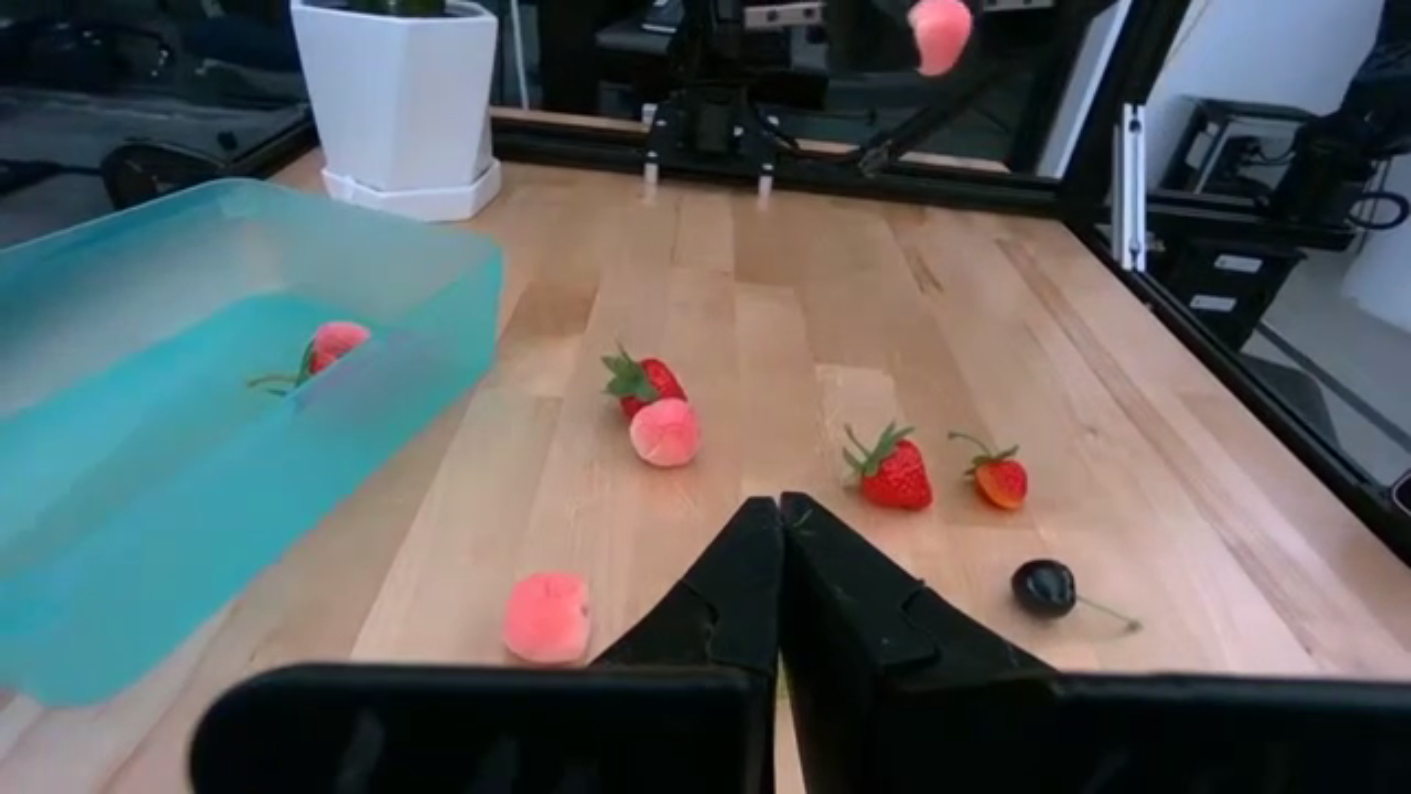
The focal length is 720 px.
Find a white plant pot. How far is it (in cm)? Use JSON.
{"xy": [400, 69], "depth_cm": 46.4}
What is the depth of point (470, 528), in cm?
30.3
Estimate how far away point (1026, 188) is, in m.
0.710
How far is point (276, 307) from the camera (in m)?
0.420
